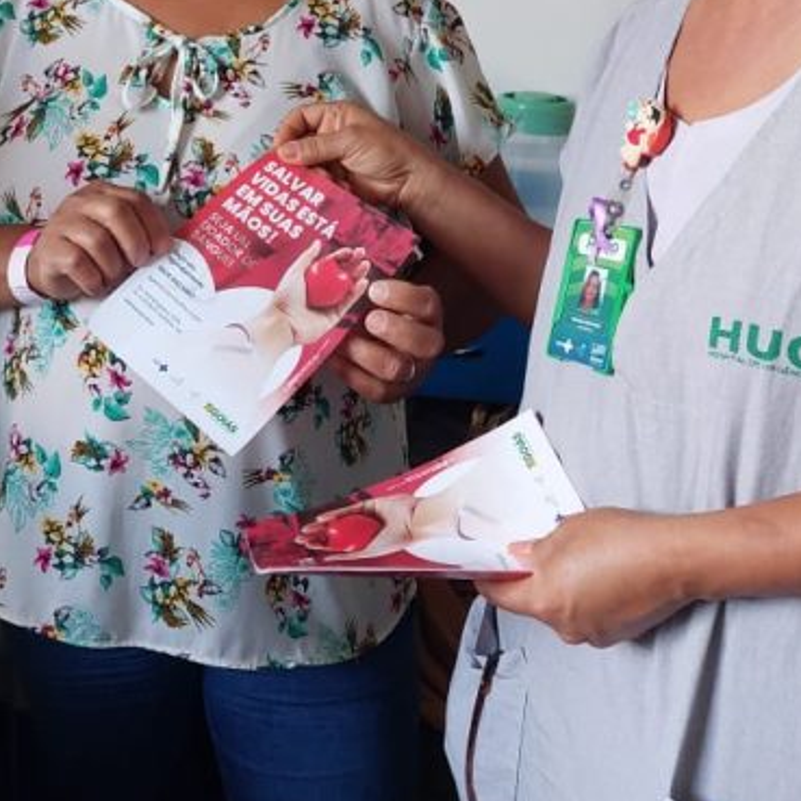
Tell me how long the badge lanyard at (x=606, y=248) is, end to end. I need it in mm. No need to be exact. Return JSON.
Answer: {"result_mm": 165}
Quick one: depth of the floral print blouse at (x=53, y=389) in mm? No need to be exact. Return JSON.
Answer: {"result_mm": 1067}
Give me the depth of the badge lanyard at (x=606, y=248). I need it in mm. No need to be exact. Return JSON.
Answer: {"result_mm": 898}
